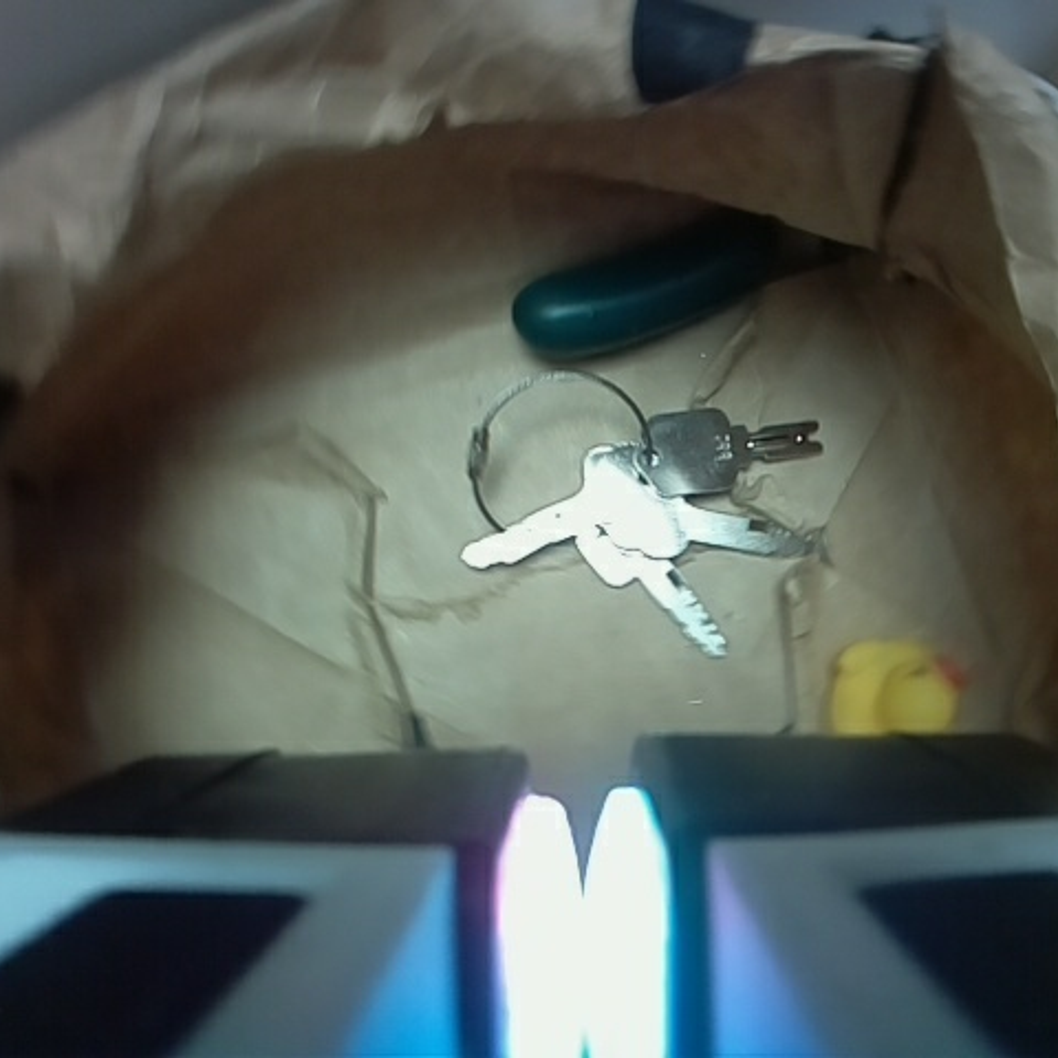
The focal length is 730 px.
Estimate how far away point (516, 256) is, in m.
0.20
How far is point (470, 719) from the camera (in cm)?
20.9
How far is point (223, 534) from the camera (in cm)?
21.1
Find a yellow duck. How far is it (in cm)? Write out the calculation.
Location: (895, 684)
Endpoints: (834, 688), (962, 688)
Size in the image = 962 − 834 = 128 px
True size ≈ 3.6 cm
Depth = focal length × true size / size in the image = 730 × 3.6 / 128 = 20.5 cm
